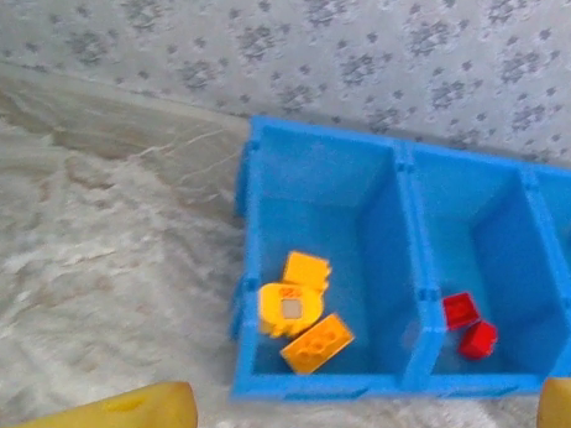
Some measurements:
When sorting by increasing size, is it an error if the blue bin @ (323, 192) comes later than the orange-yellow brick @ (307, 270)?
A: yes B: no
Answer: B
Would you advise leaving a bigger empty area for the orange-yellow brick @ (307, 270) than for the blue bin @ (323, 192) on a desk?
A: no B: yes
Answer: A
